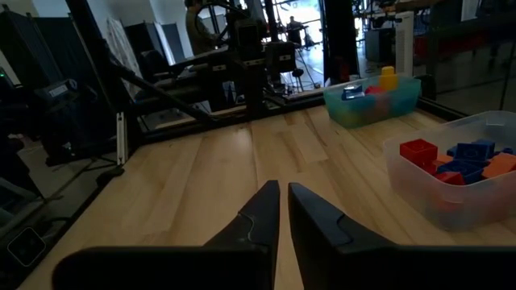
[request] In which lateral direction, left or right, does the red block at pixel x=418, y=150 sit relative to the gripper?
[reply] right
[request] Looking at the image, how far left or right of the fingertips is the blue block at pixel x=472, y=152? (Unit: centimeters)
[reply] 25.0 centimeters right
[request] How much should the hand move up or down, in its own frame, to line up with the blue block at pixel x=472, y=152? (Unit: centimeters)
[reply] 6.4 centimeters down
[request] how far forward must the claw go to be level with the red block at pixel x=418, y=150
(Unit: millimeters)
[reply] ~231 millimeters
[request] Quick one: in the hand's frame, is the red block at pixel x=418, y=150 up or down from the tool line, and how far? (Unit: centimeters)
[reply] 7.2 centimeters down
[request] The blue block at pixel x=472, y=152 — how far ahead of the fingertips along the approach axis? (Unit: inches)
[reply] ~8.0 inches
